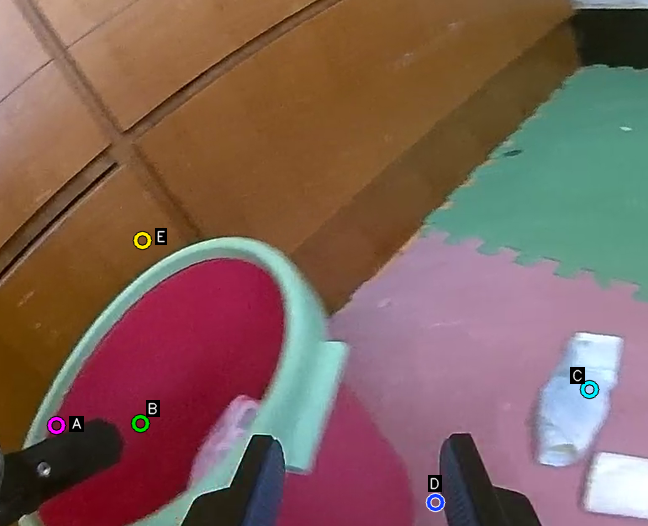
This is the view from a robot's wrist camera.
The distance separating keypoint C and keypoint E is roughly 42.2 centimetres.
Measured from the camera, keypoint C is 39.1 centimetres away.
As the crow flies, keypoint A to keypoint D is 32.3 centimetres.
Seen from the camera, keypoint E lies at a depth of 46.1 centimetres.
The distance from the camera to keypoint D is 40.9 centimetres.
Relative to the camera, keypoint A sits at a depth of 34.2 centimetres.
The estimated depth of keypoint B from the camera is 39.9 centimetres.
